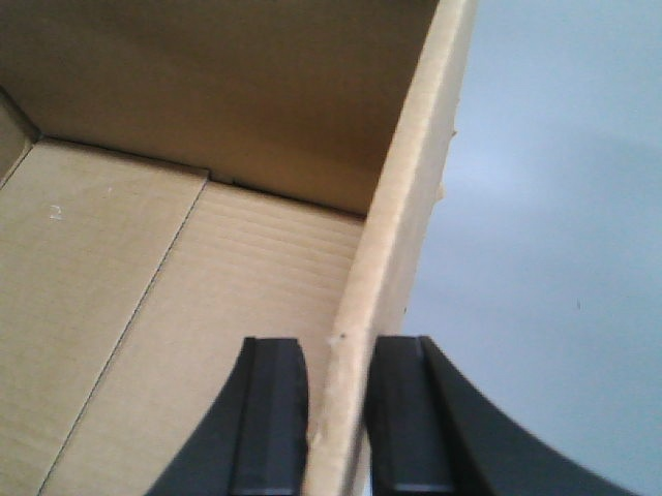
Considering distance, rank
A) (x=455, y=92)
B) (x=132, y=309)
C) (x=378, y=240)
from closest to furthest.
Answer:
(x=378, y=240)
(x=455, y=92)
(x=132, y=309)

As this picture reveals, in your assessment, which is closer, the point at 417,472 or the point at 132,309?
the point at 417,472

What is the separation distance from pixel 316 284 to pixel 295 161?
0.257 ft

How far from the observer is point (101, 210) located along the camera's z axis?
13.93 inches

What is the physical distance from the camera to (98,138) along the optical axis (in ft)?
1.190

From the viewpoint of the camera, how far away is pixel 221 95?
276mm

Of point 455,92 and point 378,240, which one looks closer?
point 378,240

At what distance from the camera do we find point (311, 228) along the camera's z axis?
0.344m

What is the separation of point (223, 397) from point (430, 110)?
7.7cm

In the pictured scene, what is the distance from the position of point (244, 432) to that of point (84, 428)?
25.0 centimetres

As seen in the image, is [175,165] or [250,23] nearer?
[250,23]

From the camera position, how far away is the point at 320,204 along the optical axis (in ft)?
1.099

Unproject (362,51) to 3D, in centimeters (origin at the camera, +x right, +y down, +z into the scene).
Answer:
(1.3, -7.5, 21.5)

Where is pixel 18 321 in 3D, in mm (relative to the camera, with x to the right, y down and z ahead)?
(-191, 56, 315)

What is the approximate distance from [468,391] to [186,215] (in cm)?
28.9

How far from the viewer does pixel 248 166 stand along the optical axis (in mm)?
331

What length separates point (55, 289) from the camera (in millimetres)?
328

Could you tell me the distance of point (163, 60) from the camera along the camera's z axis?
26.4 centimetres

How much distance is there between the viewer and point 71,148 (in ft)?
1.240

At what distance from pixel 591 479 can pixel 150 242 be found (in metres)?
0.313

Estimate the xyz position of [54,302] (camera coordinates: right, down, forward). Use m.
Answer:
(-0.173, 0.045, 0.323)

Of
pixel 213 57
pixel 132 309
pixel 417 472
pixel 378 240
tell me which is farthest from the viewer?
pixel 132 309
